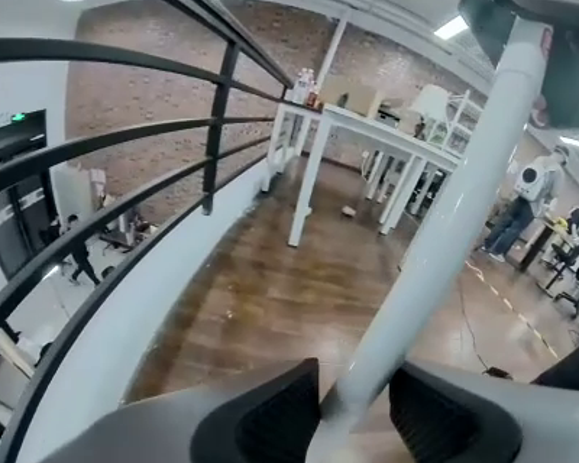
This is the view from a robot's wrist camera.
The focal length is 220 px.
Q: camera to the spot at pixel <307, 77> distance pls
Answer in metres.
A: approx. 1.573 metres
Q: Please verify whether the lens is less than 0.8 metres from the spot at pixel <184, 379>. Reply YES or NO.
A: YES
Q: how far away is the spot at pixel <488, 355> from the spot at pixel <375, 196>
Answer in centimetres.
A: approx. 227.6 centimetres
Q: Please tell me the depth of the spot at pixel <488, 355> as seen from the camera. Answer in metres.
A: approx. 0.706 metres
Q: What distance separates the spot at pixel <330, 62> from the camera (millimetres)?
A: approx. 3011 millimetres
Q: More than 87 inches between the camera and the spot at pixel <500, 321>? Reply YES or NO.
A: NO
